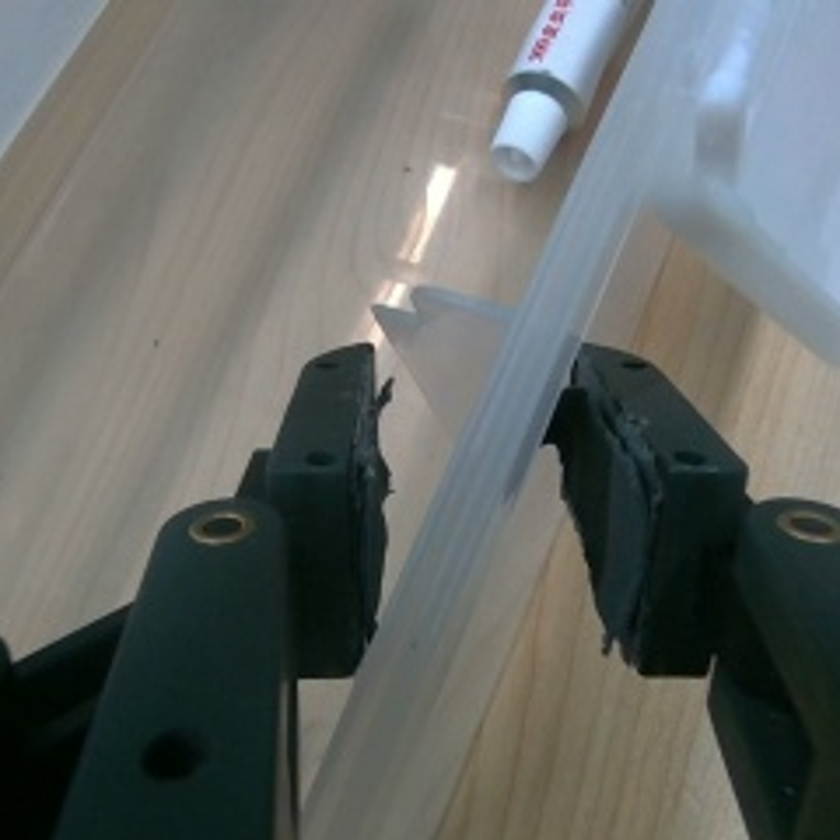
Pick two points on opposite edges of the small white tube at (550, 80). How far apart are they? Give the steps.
Physical size: about 1.9 cm
Endpoints: (517, 64), (590, 99)
Size in pixels = sqrt((590 - 517)^2 + (99 - 64)^2) = 81 px
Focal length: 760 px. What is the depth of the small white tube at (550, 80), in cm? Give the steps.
Depth = focal length * physical size / size in pixels = 760 * 1.9 / 81 = 17.8 cm
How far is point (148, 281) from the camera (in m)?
0.211
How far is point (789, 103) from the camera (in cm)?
10.2
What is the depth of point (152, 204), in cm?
22.0
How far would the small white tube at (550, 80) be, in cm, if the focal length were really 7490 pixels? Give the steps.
Depth = focal length * physical size / size in pixels = 7490 * 1.9 / 81 = 175.7 cm
